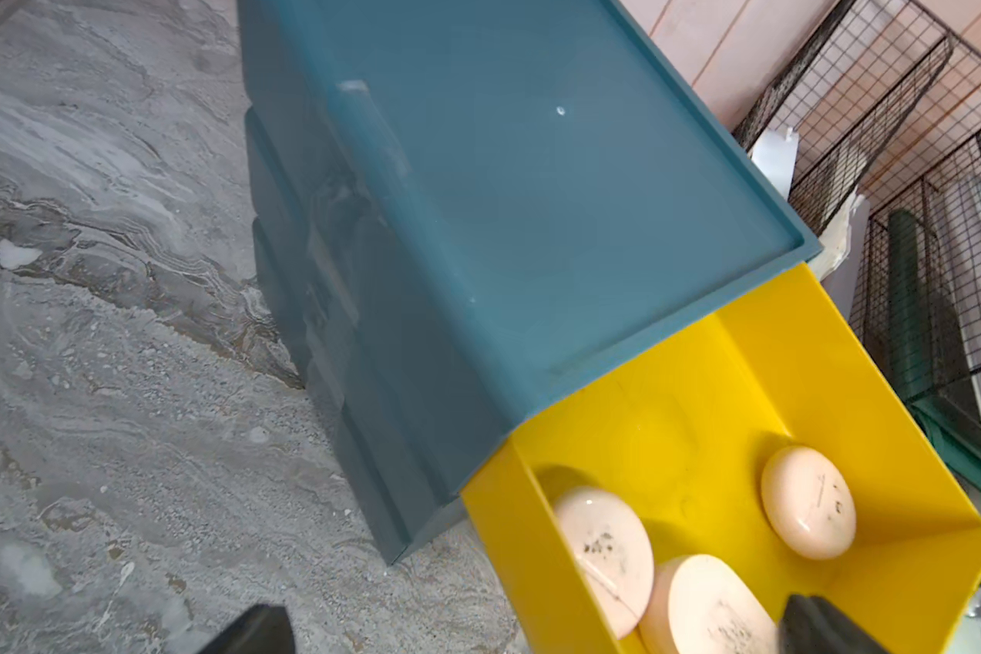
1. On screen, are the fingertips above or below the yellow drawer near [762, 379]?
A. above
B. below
B
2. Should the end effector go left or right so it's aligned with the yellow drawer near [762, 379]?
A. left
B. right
B
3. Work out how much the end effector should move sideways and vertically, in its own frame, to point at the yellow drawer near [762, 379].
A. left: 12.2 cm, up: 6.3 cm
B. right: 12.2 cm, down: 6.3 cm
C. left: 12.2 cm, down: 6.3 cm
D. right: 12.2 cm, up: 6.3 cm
B
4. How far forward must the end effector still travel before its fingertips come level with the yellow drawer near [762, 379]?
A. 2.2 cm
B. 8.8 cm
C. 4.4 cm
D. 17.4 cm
D
